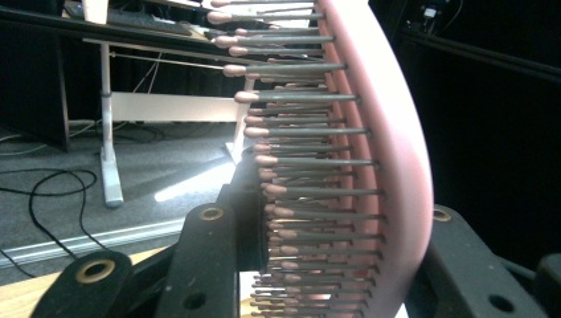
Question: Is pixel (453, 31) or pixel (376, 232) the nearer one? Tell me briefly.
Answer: Pixel (376, 232), it seems.

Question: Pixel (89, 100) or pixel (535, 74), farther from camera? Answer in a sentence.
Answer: Pixel (89, 100) is the more distant one.

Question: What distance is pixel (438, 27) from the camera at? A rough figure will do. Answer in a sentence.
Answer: I'd estimate 1214mm.

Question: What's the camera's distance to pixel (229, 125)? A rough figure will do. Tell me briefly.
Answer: Depth: 2268mm.

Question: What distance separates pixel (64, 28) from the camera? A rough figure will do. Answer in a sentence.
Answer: That's 737mm.

